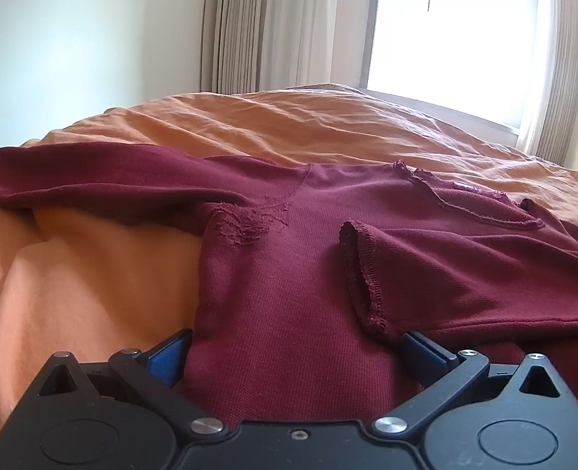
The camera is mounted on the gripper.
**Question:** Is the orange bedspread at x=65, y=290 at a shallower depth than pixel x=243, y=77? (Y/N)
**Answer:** Y

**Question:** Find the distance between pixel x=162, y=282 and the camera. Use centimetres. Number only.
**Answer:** 15.3

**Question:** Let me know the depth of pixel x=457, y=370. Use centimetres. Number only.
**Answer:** 7.8

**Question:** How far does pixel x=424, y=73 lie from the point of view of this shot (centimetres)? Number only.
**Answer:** 230.4

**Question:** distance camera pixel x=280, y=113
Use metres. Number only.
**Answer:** 0.441

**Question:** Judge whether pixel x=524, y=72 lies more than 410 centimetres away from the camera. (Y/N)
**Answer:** N

